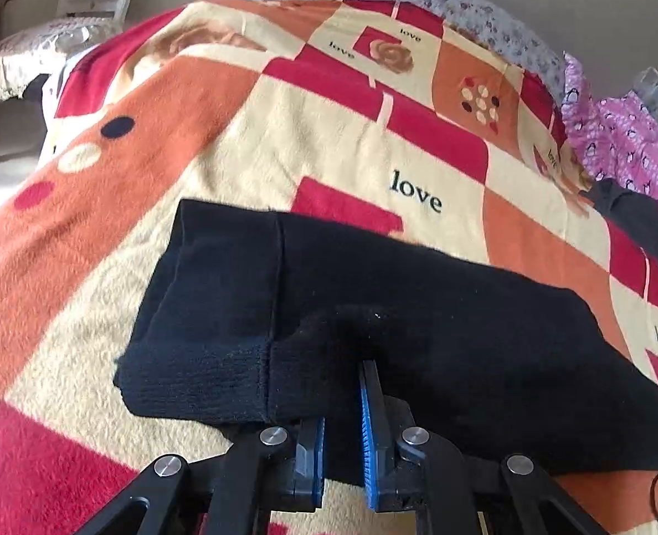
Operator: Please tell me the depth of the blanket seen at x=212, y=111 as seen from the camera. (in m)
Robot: 0.269 metres.
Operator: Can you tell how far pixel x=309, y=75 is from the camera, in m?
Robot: 0.318 metres.
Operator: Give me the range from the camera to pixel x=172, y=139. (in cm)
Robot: 23.8 centimetres.
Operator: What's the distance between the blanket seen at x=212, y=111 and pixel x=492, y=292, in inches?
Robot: 10.5 inches.
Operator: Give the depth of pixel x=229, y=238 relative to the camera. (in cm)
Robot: 15.8 centimetres.
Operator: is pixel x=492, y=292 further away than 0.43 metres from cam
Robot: Nope.
